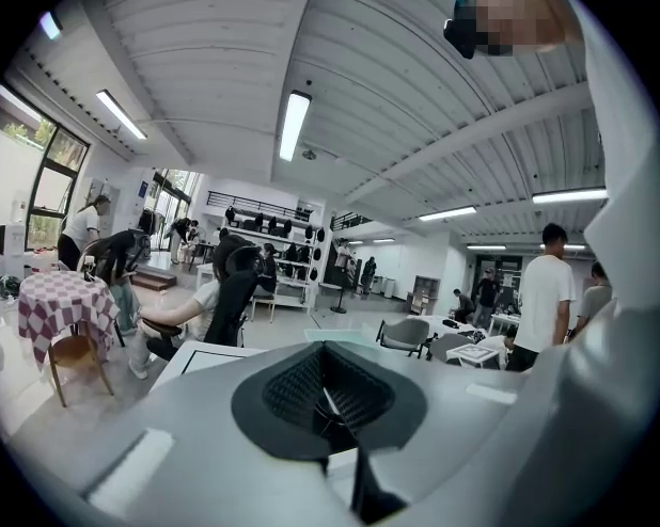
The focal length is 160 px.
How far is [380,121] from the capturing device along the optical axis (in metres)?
1.509

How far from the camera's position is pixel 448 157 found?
173.7 centimetres

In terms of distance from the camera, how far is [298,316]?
3.060 metres

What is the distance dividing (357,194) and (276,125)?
223.3cm

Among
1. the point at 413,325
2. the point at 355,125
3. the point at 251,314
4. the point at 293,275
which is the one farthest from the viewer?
the point at 293,275

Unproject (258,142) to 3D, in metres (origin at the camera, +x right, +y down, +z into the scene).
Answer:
(-1.109, -1.929, 2.055)

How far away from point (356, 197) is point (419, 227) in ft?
8.042

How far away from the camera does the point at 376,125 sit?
5.206ft

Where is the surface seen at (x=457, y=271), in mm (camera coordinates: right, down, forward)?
(4152, 260, 4478)

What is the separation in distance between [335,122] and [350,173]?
1.231m

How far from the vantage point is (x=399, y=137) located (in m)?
1.683

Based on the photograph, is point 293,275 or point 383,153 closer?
point 383,153

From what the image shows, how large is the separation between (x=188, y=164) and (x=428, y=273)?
6805 mm

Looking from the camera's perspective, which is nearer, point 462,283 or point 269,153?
point 269,153

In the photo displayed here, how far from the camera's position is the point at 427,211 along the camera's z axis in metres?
3.619

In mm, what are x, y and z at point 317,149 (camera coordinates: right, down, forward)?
(-185, -1828, 2257)

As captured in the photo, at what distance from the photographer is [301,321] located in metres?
2.841

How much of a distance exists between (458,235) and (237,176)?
6.340m

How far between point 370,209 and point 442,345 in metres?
3.770

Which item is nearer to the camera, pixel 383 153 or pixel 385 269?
pixel 383 153

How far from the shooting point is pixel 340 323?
3.117 metres

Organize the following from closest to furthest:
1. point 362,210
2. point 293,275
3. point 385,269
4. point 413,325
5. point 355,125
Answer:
1. point 413,325
2. point 355,125
3. point 293,275
4. point 362,210
5. point 385,269

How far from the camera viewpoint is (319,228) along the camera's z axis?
326.4 cm
